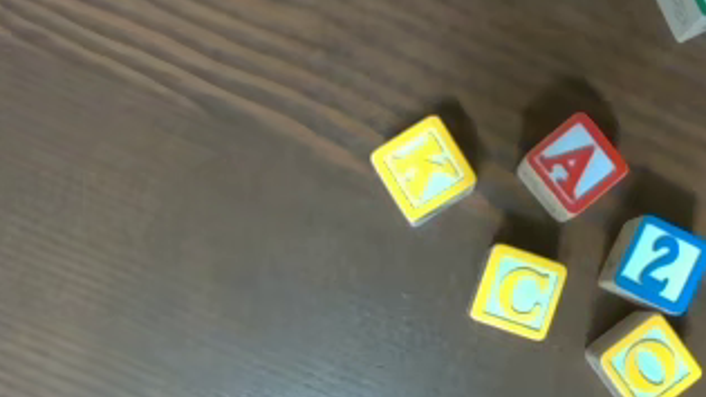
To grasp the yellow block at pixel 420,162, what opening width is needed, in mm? 30 mm.
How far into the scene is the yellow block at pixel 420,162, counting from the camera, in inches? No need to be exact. 11 in.
